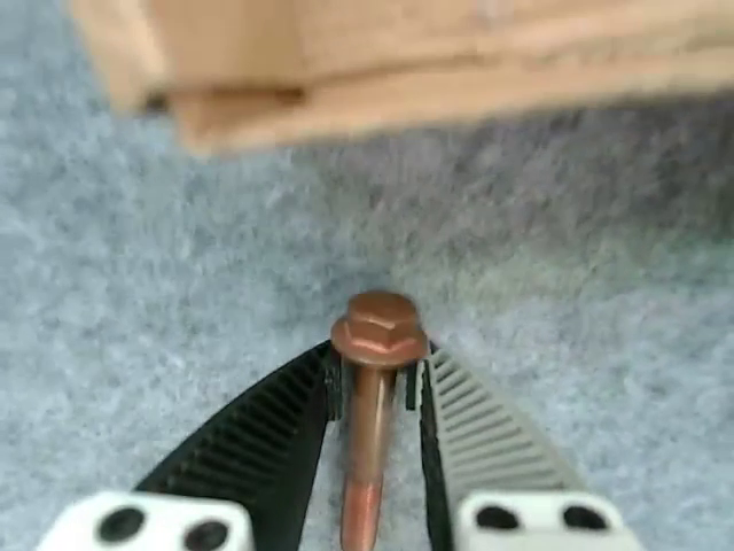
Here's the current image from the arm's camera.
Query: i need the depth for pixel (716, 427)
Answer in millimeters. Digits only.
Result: 127
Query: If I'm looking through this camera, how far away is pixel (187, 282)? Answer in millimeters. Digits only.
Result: 117
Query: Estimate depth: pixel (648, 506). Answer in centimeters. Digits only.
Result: 13.6
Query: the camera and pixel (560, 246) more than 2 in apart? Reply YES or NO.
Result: YES.
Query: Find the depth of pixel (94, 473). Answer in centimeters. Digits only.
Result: 13.6
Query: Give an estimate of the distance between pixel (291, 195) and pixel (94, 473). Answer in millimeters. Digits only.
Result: 92
